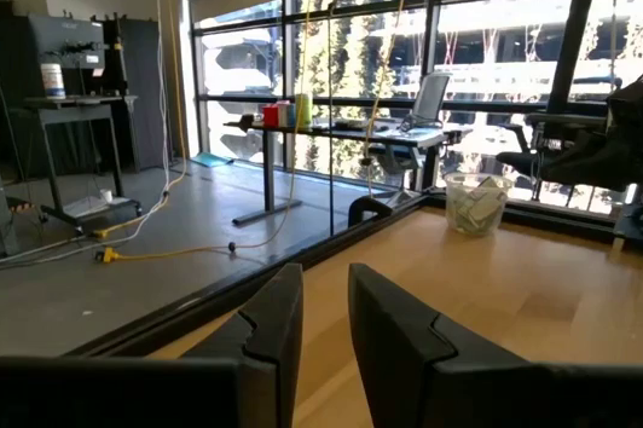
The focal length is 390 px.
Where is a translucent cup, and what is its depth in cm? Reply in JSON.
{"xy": [476, 191], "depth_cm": 62.1}
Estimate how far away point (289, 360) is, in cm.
6.7
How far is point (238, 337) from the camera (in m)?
0.065
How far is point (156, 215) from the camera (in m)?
3.194
